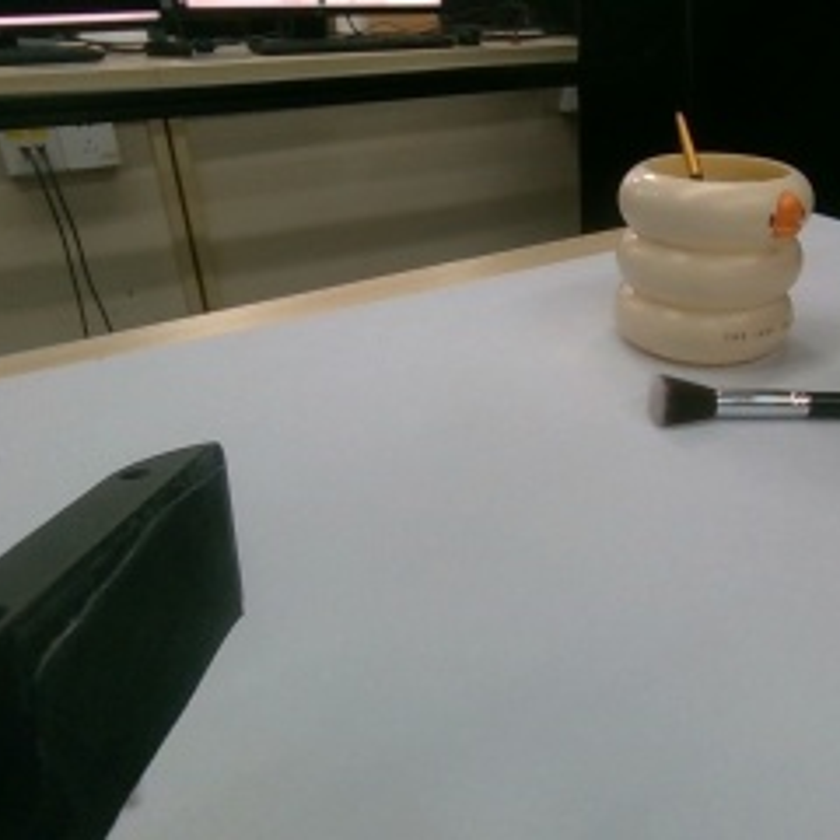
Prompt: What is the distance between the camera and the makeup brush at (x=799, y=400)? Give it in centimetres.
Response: Approximately 36.6 centimetres.

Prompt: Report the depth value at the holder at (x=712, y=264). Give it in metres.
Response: Approximately 0.388 metres.

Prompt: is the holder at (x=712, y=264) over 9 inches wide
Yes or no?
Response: No.

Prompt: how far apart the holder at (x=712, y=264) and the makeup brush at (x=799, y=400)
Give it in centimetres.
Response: Approximately 8.2 centimetres.

